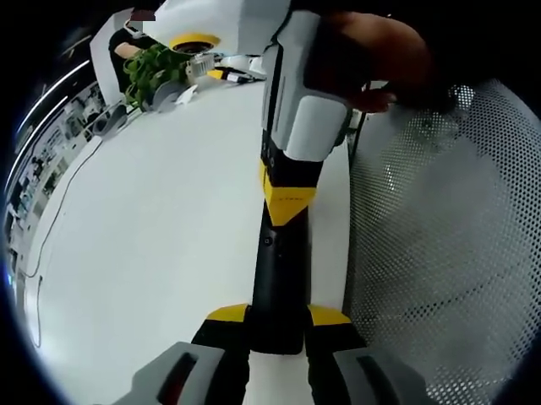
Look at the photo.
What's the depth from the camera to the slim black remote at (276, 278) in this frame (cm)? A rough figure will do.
Approximately 12 cm
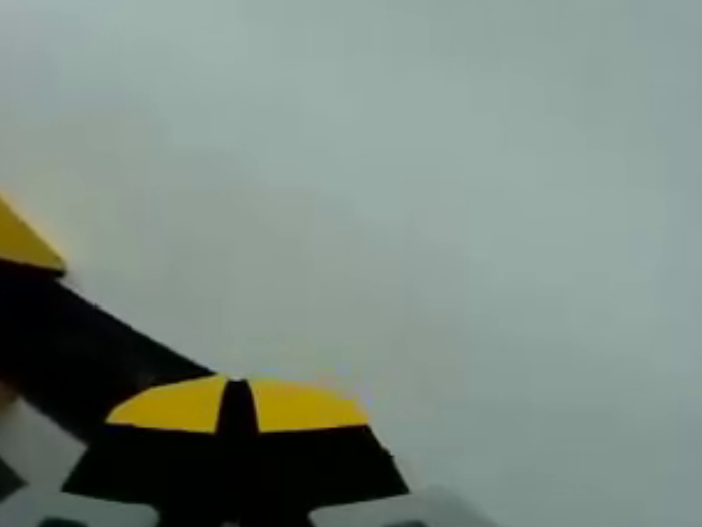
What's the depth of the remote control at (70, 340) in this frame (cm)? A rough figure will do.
Approximately 14 cm
